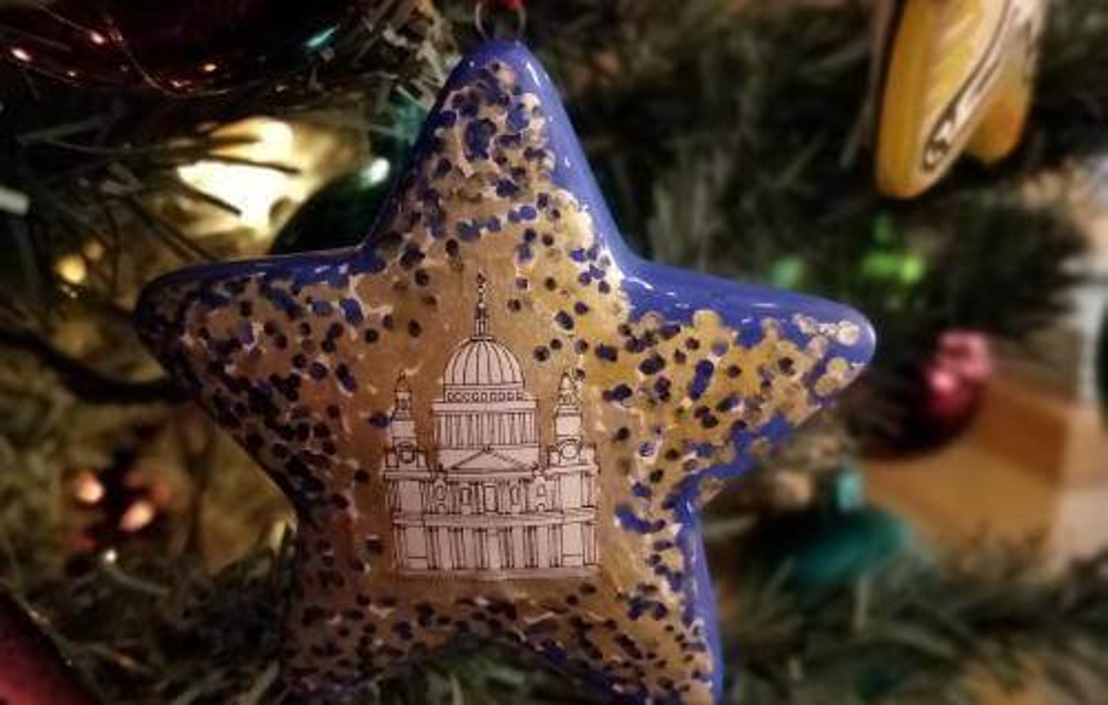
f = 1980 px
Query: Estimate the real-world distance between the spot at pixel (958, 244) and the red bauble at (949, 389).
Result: about 2.5 in
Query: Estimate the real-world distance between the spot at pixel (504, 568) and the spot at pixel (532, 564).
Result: about 0.3 in
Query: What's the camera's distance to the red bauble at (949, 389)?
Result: about 33.3 in
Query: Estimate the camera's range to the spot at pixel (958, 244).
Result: about 32.6 in
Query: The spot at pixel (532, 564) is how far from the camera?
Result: about 19.8 in
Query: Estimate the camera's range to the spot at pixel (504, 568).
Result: about 19.8 in
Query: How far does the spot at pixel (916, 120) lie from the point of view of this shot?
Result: about 22.5 in
